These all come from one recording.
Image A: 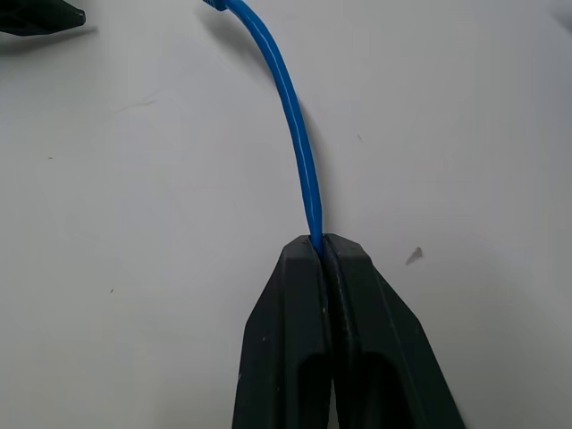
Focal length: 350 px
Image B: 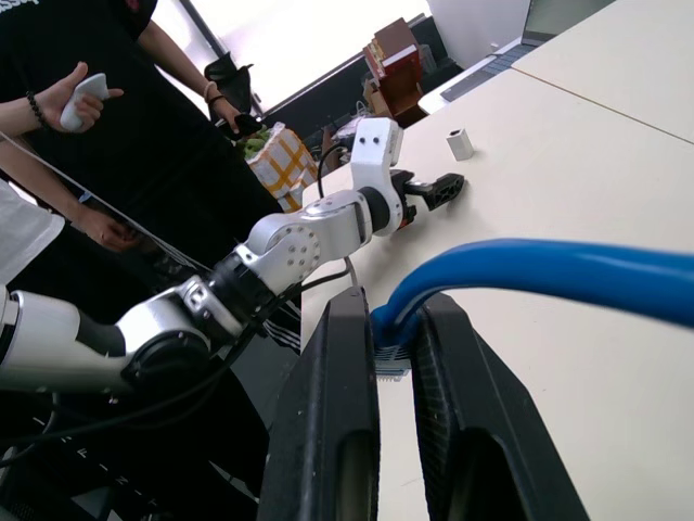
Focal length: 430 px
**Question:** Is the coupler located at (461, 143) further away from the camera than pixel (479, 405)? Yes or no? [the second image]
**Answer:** yes

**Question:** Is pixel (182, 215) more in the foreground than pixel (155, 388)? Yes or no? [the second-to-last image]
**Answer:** no

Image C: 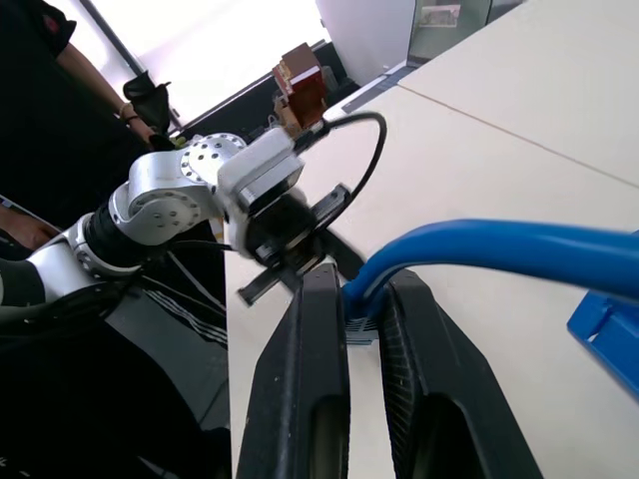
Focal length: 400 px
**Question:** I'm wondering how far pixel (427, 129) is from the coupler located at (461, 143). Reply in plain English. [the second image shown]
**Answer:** I get 15.1 cm.

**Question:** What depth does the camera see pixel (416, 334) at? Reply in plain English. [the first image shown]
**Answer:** Close to 6.3 cm.

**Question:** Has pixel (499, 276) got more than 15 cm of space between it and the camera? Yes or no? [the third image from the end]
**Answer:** no

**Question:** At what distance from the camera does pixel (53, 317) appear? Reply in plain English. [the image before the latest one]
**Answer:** About 29.4 cm.

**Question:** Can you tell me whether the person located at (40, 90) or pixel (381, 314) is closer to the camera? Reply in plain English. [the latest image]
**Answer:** Pixel (381, 314) is nearer.

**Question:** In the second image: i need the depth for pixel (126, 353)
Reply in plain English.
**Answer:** Close to 32.8 cm.

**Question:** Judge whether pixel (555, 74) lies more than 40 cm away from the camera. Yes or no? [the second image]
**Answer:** yes

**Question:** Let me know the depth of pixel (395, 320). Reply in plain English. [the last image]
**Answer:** Maybe 7.2 cm.

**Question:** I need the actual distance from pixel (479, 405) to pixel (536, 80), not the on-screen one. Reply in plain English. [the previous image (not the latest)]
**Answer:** The distance is about 65.0 cm.

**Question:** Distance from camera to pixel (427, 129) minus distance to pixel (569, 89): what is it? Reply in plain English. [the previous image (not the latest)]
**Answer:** Roughly 13.5 cm farther from the camera.

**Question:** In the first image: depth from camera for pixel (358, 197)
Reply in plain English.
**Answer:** I'd estimate 12.0 cm.

